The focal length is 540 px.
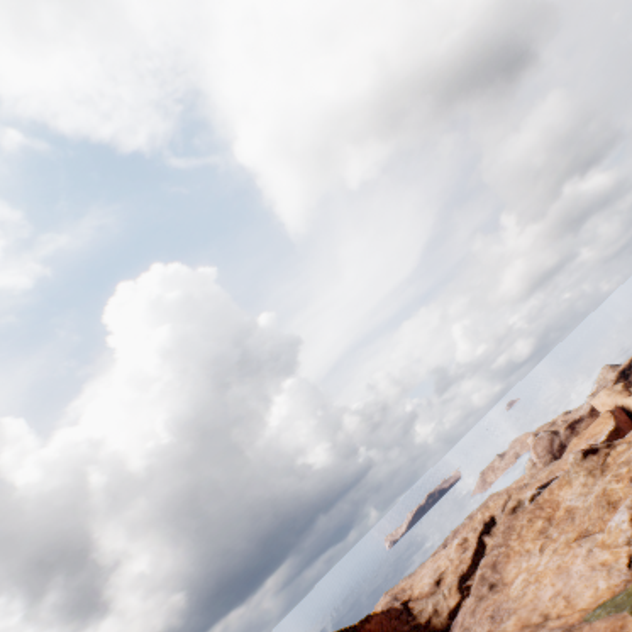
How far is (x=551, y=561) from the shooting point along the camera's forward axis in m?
38.8

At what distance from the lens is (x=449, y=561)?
2854 inches

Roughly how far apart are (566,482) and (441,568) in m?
26.6

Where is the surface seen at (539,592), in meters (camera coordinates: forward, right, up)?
(35.83, 16.54, -20.44)

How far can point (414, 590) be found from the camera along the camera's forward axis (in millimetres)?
72598

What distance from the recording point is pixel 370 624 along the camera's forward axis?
55650mm

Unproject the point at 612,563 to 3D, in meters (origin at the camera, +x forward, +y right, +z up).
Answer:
(31.57, 19.54, -16.32)

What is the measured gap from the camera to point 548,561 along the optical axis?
3927cm

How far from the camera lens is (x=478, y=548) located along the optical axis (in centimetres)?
6747

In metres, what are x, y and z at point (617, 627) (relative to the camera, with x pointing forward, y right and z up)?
(23.24, 14.88, -15.40)

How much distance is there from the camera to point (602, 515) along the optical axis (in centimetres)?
3823

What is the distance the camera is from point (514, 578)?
45.1 m

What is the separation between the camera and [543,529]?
50.2 meters

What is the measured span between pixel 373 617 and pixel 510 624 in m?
26.3

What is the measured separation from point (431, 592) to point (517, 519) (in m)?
19.9
